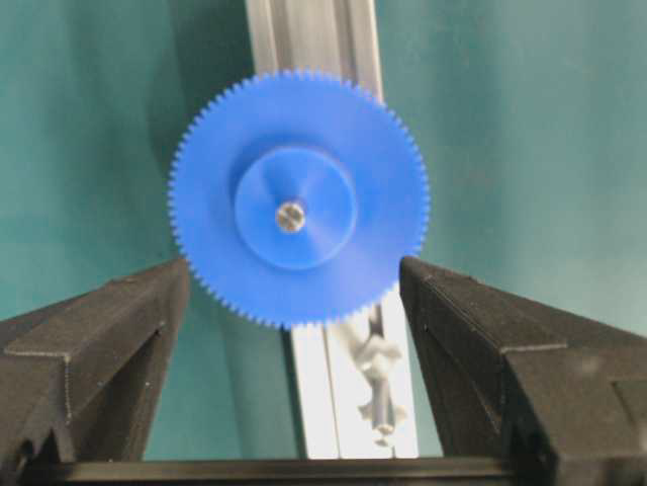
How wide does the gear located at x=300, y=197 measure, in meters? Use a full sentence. The real width of the gear located at x=300, y=197 is roughly 0.128 meters.
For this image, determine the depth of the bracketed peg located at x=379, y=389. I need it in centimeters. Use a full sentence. From the viewpoint of this photo, the bracketed peg located at x=379, y=389 is 34.8 centimeters away.
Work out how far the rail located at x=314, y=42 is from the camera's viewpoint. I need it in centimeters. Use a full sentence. The camera sees the rail located at x=314, y=42 at a depth of 31.8 centimeters.
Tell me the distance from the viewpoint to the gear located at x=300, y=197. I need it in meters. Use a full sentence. Along the camera's viewing axis, the gear located at x=300, y=197 is 0.299 meters out.
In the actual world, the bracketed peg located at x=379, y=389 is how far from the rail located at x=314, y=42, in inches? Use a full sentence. The distance of the bracketed peg located at x=379, y=389 from the rail located at x=314, y=42 is about 7.3 inches.
